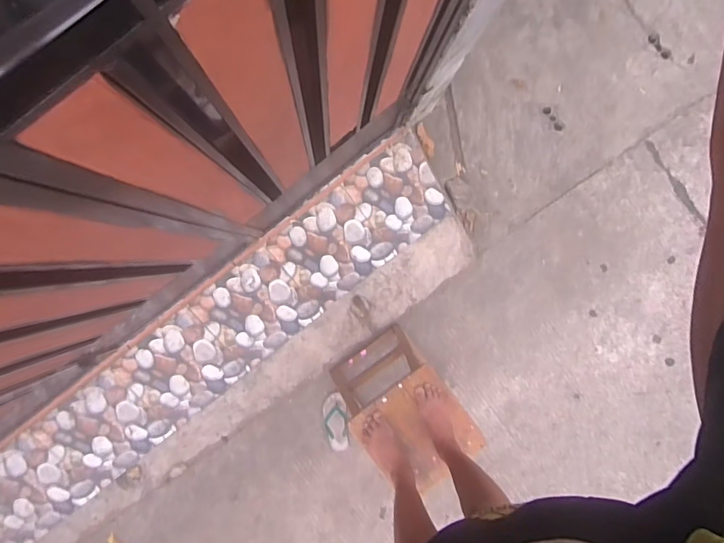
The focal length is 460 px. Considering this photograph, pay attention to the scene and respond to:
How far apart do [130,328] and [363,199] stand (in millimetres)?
1073

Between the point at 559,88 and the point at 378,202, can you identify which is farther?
the point at 559,88

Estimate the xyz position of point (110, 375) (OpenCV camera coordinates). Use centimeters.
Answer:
(-105.1, 43.4, 191.5)

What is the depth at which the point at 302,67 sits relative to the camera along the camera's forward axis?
67.5cm

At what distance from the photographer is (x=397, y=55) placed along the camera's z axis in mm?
993

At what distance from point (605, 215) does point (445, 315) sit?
902 mm

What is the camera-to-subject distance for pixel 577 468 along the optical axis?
213.4 cm

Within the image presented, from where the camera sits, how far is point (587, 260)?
7.022 ft

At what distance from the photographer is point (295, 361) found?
204.0cm

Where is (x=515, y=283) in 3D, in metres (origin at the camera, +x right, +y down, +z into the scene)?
(0.713, 0.056, 2.127)

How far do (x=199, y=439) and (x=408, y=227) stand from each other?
4.328 ft

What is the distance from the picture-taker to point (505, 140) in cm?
216.3

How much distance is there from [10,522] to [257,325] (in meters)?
1.376

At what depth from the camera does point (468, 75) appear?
2112 millimetres

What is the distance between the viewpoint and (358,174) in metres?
1.908

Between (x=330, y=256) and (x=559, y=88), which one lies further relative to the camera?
(x=559, y=88)

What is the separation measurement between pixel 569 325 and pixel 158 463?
77.54 inches

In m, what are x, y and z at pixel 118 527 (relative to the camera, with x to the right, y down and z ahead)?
(-1.087, 1.142, 2.045)

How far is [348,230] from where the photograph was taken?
6.441 ft

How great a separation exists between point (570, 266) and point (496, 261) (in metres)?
0.348
